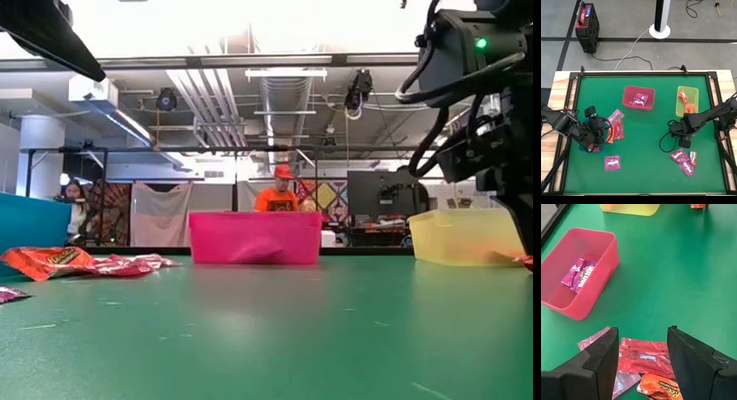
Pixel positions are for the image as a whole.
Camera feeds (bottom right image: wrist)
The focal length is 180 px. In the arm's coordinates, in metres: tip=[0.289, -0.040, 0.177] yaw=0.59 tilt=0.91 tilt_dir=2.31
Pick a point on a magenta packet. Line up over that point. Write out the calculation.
Magenta packet: pixel (579, 273)
Spot straight below the gripper: (657, 378)
Offset right in the picture ≈ -0.150 m
Offset up in the picture ≈ 0.220 m
Picture right, in the arm's axes = (cos(yaw), sin(yaw)) = (cos(0.59), sin(0.59)) = (0.831, 0.556)
Picture up, in the arm's axes = (-sin(yaw), cos(yaw)) = (-0.556, 0.831)
Move = offset right · picture right + offset up · picture up = -0.150 · (0.831, 0.556) + 0.220 · (-0.556, 0.831) = (-0.247, 0.099) m
New position = tip + move = (0.289, -0.040) + (-0.247, 0.099) = (0.042, 0.059) m
Length of the move = √((-0.247)² + 0.099²) = 0.266 m
Lined up before moving (within 0.02 m)? 0.266 ≥ 0.02, so no
